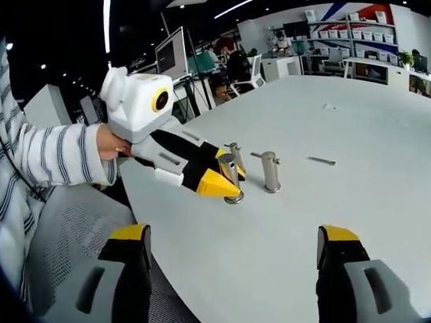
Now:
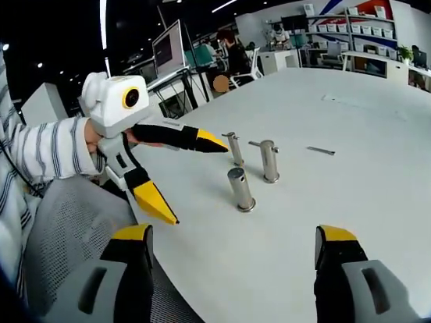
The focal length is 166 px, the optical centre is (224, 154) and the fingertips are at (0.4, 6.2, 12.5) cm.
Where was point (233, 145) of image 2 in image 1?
[235, 155]
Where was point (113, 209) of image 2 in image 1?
[114, 214]
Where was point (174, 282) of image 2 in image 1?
[173, 286]
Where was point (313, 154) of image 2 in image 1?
[314, 164]
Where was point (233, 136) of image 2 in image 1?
[235, 147]
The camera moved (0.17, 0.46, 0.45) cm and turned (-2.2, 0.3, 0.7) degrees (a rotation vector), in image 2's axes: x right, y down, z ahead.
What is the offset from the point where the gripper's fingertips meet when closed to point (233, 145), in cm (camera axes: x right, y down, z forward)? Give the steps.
Same point in image 1: (235, 155)
Lens distortion: small
Without the rotation = (235, 155) rotated by (2.2, -0.3, -0.7) degrees = (234, 148)
Shift in y = 148 - 145 = 3 px, too small to triangulate
Depth ≈ 27.1 cm
Right of the camera = (x - centre x) × depth / focal length = (233 - 224) × 27.1 / 166 = 1.5 cm
Down from the camera = (y - centre y) × depth / focal length = (145 - 154) × 27.1 / 166 = -1.5 cm
Offset = (right, down, depth) - fingertips = (1.5, -1.5, 27.1) - (0.4, 6.2, 12.5) = (1.1, -7.7, 14.6) cm
Between the fingers? no
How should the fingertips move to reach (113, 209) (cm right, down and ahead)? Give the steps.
Same point in image 1: (114, 214)
Lens distortion: too large to triangulate
Depth ≈ 25.2 cm
Right of the camera ≈ -21.4 cm
Down from the camera ≈ 10.5 cm
Offset = (right, down, depth) - fingertips = (-21.4, 10.5, 25.2) - (0.4, 6.2, 12.5) = (-21.8, 4.3, 12.7) cm
Between the fingers? no
